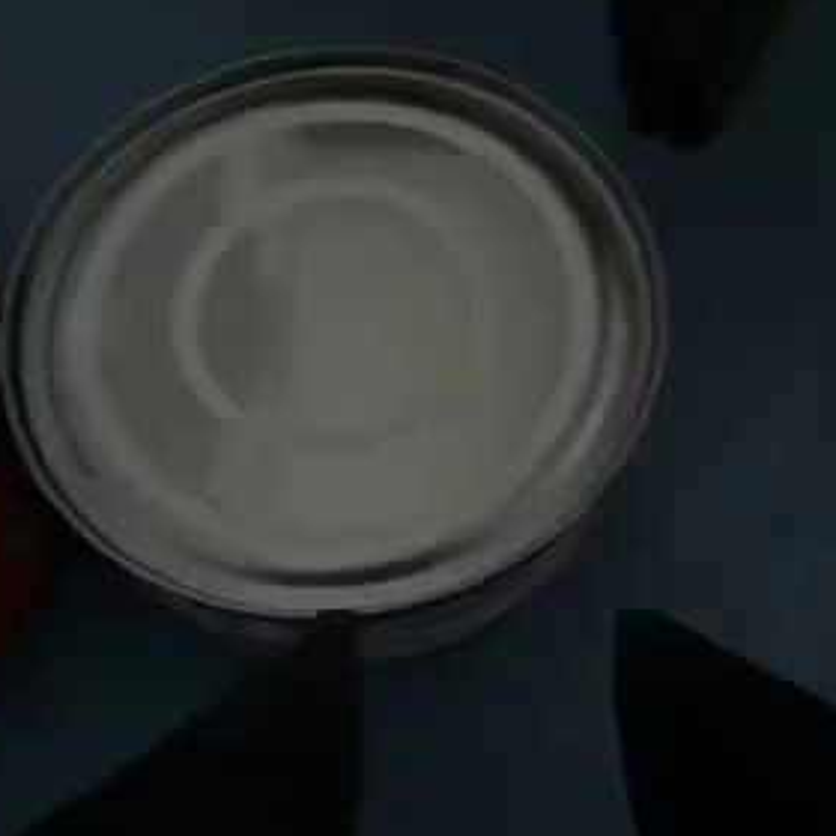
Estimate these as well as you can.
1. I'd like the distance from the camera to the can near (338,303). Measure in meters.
Approximately 0.126 m.
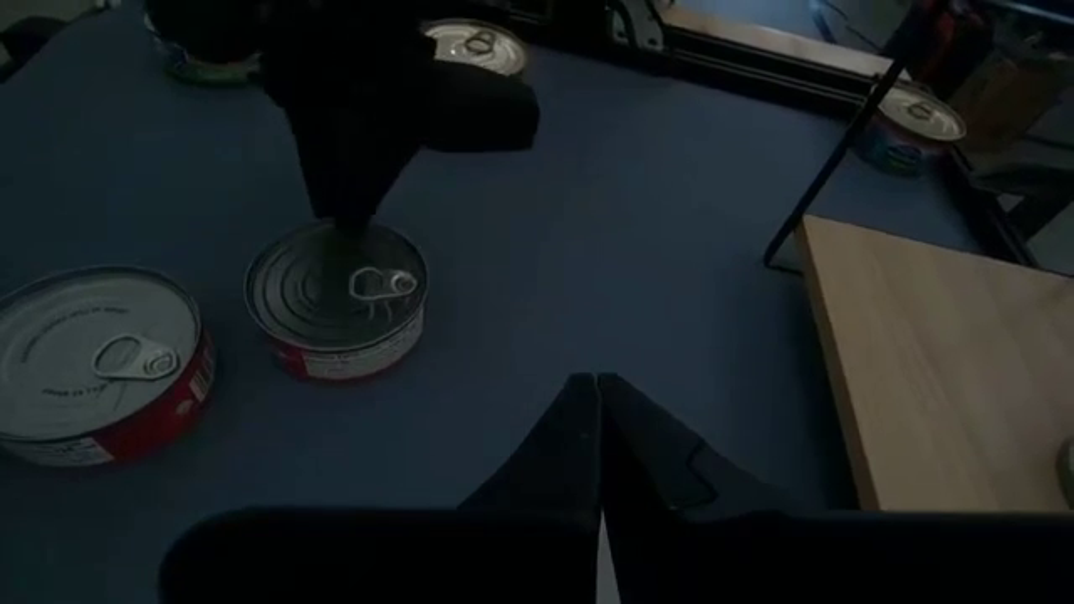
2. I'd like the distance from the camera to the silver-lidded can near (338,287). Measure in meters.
Approximately 0.265 m.
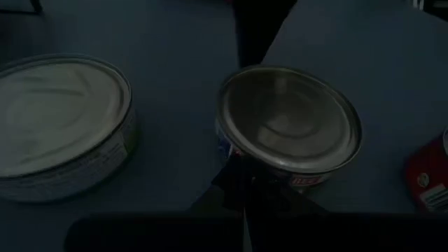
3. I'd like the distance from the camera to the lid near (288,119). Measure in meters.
Approximately 0.131 m.
